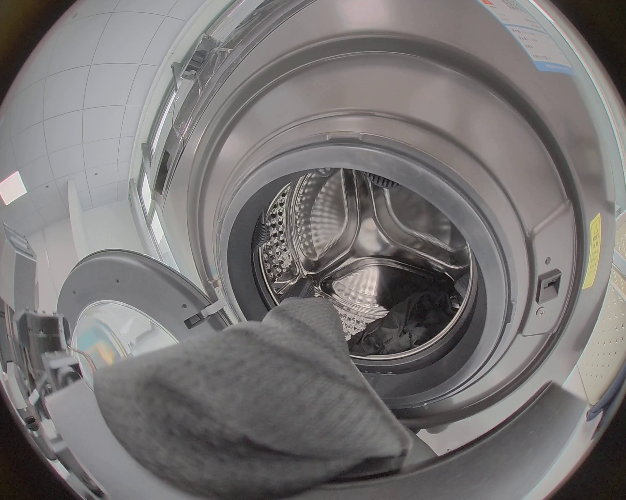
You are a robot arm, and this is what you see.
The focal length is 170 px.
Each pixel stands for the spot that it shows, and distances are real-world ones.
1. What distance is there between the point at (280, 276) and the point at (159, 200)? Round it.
35 centimeters.
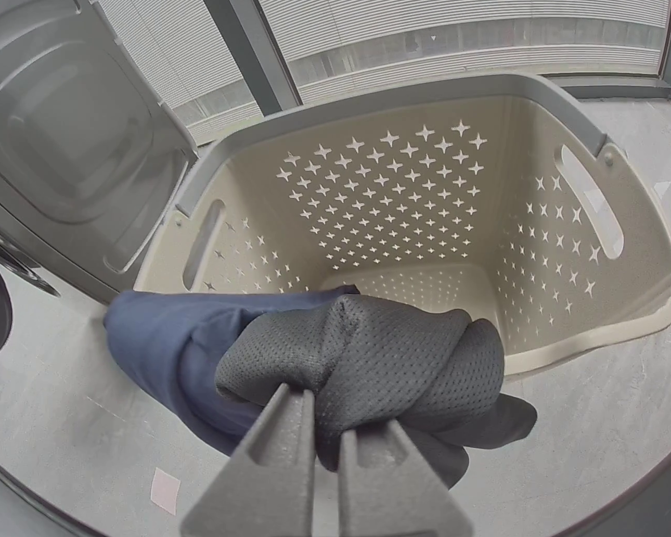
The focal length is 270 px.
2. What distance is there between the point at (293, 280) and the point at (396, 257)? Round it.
18 centimeters.
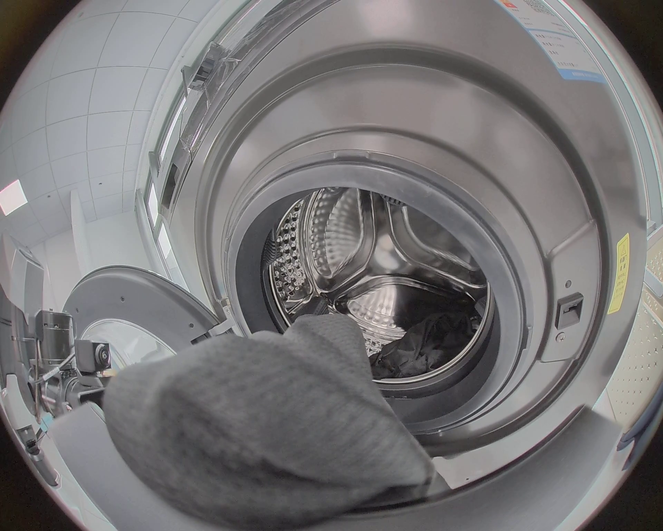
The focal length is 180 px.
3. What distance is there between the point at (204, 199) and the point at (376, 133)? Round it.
20 centimeters.
